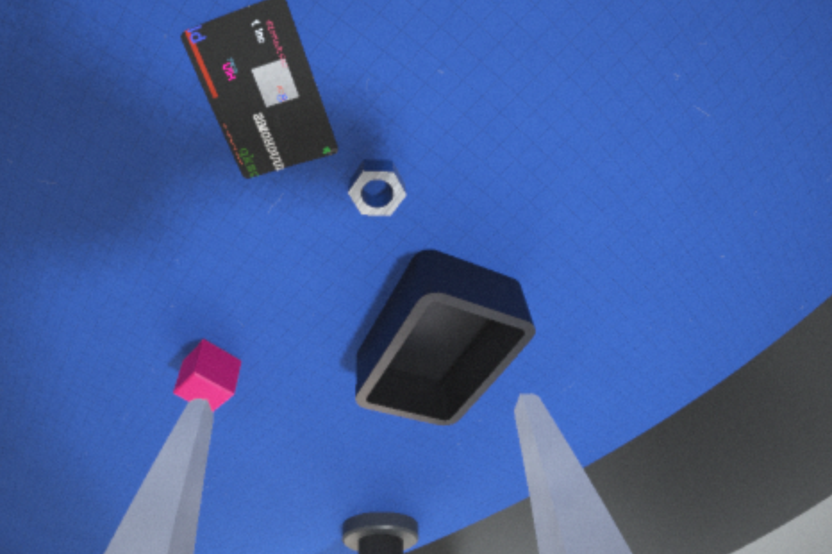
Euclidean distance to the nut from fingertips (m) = 0.147
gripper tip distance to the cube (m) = 0.213
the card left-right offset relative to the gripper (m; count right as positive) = -0.048
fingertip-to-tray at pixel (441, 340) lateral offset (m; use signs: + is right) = 0.055
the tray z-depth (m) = 0.340
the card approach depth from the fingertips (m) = 0.152
